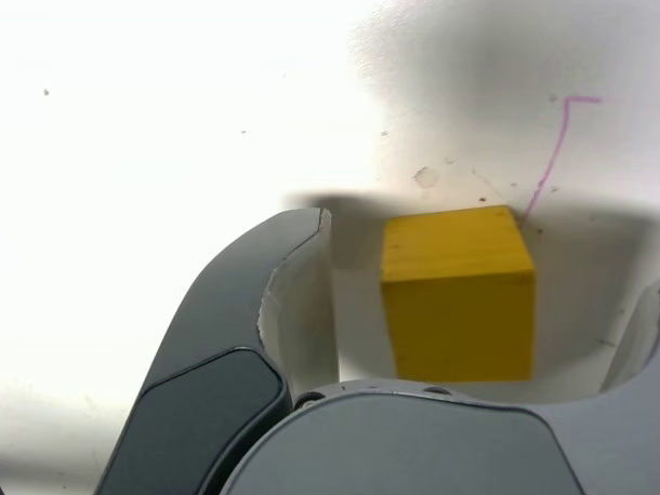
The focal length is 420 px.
Q1. depth of the spot at pixel (651, 145)
Report lengths in inches. Use a full sentence.
A1. The camera is separated from the spot at pixel (651, 145) by 4.9 inches.

Q2. What is the distance between the yellow cube at (458, 290) and the spot at pixel (651, 145), measured point to point? Report lengths in inches. Use a full sentence.
A2. A straight line from the yellow cube at (458, 290) to the spot at pixel (651, 145) would be 2.9 inches long.

Q3. Looking at this photo, is the spot at pixel (37, 238) farther from the camera than the yellow cube at (458, 290)? (Y/N)
A3. Y.

Q4. What is the depth value of the spot at pixel (168, 144)? Report lengths in inches. Use a full sentence.
A4. The spot at pixel (168, 144) has a depth from the camera of 5.8 inches.

Q5. Checking: how far is the spot at pixel (104, 201) from my camera right now? Report lengths in inches. Use a full sentence.
A5. Seen from the camera, the spot at pixel (104, 201) lies at a depth of 6.5 inches.

Q6. Give me the direct distance from the spot at pixel (96, 326) to the spot at pixel (654, 163). Report lengths in inches. Use a full sentence.
A6. As the crow flies, the spot at pixel (96, 326) to the spot at pixel (654, 163) is 9.2 inches.

Q7. Does the spot at pixel (185, 228) lie farther from the camera than the spot at pixel (96, 326)? (Y/N)
A7. N.

Q8. distance from the spot at pixel (104, 201) to the spot at pixel (37, 238)? Report lengths in inches. Use a full sentence.
A8. The Euclidean distance from the spot at pixel (104, 201) to the spot at pixel (37, 238) measures 1.7 inches.

